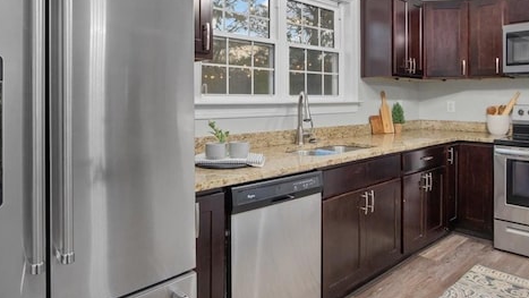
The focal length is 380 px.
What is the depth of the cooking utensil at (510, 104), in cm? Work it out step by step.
Endpoints: (495, 112), (520, 94)
Real size ~ 29.8 cm
Size in pixels = sqrt((520 - 495)**2 + (112 - 94)**2) = 31 px
Depth = focal length * real size / size in pixels = 380 * 29.8 / 31 = 365.3 cm
